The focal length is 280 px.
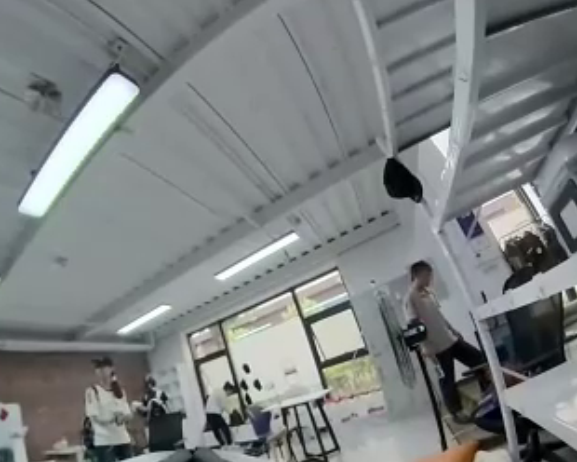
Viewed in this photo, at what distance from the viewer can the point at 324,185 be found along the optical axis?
3.258 meters

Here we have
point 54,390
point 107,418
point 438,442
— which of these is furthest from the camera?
point 54,390

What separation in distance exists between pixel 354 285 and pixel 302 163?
2285 mm

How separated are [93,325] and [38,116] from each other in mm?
3661

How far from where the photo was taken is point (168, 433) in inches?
92.17

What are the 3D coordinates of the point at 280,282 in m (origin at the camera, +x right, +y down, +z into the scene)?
(-0.123, 0.856, 4.837)

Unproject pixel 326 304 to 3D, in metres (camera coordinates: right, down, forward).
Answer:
(0.647, 1.156, 4.611)

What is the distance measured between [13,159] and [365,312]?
14.153 feet

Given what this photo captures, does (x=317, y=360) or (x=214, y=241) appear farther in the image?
(x=317, y=360)

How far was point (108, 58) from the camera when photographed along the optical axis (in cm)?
143.5

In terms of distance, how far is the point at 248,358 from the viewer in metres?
4.538

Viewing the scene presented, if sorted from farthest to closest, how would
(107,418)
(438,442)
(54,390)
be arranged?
1. (54,390)
2. (438,442)
3. (107,418)

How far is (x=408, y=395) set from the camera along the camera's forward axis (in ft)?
11.002

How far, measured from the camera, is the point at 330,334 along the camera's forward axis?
4451 millimetres

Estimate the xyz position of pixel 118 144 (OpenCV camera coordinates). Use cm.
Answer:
(-108.5, -65.1, 170.6)

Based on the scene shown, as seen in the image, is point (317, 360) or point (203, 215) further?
point (317, 360)

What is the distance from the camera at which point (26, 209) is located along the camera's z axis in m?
1.431

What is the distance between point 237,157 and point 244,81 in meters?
0.736

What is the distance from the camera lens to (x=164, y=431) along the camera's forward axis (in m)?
2.350

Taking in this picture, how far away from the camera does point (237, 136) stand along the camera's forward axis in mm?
2442

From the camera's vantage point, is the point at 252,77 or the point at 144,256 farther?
the point at 144,256

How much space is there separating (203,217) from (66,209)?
4.826ft

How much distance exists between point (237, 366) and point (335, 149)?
3.729m
